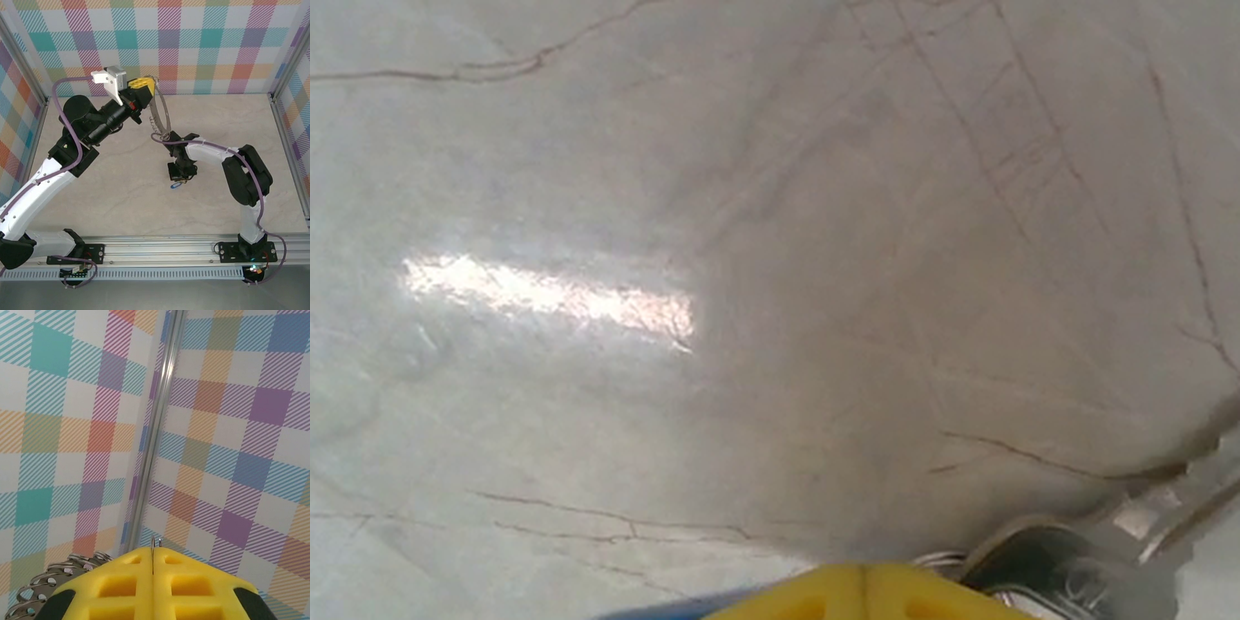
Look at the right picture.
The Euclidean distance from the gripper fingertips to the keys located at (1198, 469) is 38 millimetres.
